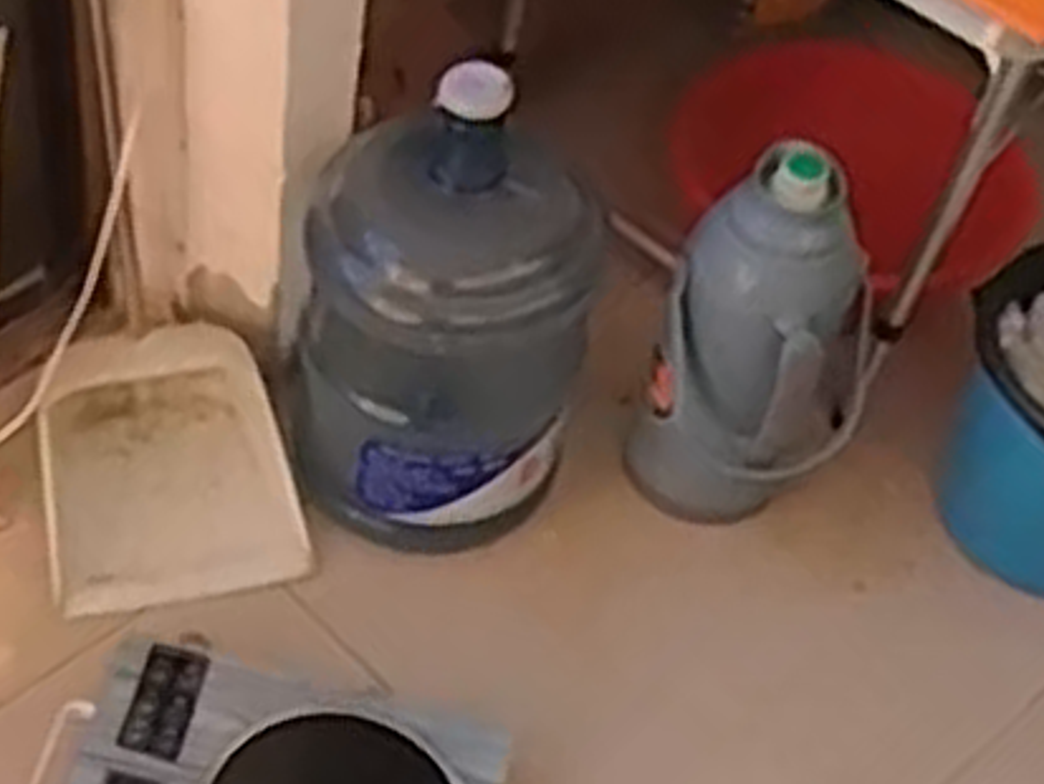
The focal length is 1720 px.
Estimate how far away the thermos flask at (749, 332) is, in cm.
152.9
